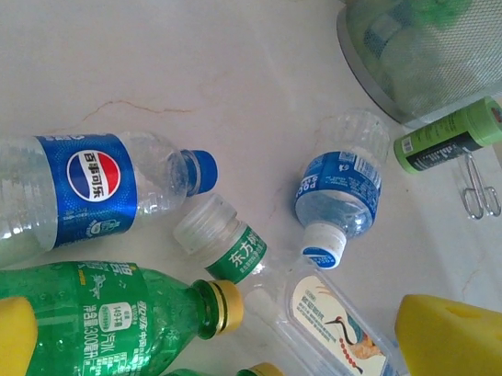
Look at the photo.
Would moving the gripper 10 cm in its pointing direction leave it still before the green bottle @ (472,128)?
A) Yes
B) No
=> A)
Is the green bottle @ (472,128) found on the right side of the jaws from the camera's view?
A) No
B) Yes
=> B)
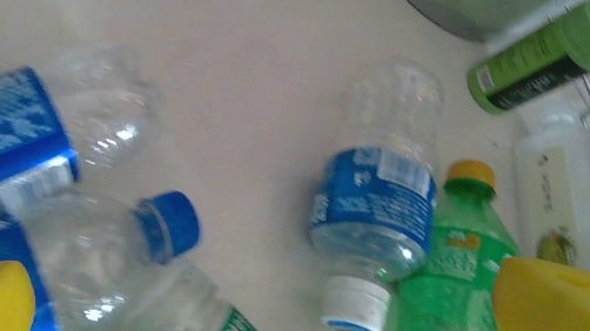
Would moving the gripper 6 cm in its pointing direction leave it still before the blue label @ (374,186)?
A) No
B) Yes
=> B)
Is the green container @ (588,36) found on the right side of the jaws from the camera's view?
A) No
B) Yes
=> B)
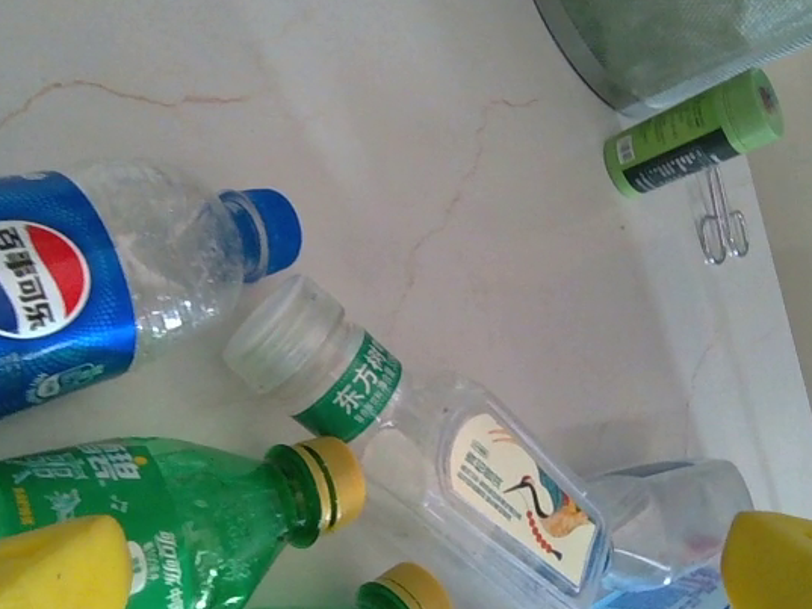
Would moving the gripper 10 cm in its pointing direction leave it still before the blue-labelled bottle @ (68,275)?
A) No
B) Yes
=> A)
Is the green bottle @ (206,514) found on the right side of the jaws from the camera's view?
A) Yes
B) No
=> B)
